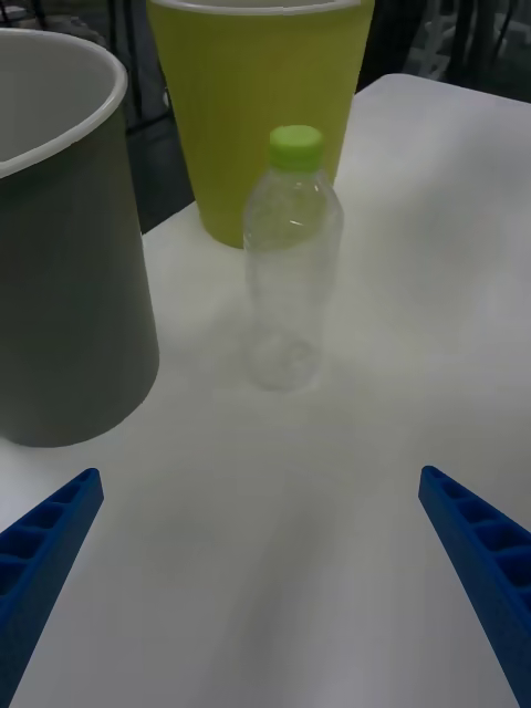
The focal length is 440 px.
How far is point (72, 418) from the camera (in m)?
0.315
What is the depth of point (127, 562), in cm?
28.8
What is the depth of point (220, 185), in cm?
43.4
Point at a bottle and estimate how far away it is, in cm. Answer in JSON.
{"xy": [290, 266], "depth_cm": 26.9}
